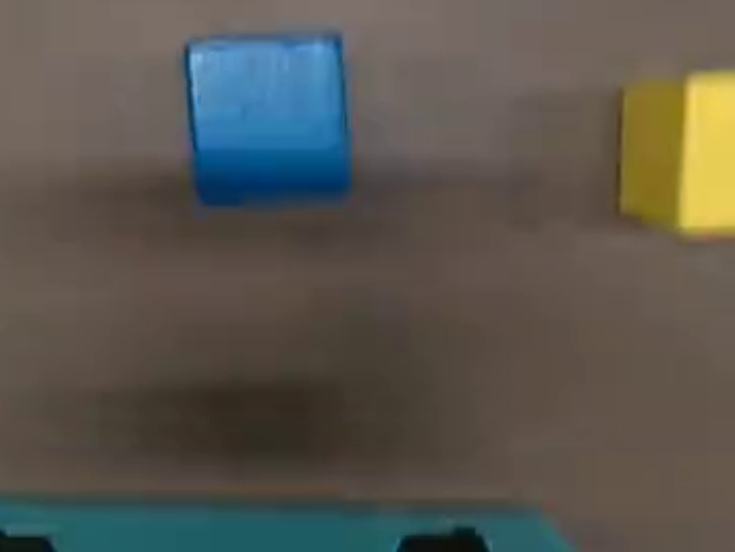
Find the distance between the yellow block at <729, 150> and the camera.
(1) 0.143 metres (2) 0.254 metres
2

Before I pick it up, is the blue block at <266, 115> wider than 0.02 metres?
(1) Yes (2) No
1

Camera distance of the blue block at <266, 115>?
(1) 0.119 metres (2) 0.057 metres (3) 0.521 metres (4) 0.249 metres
4

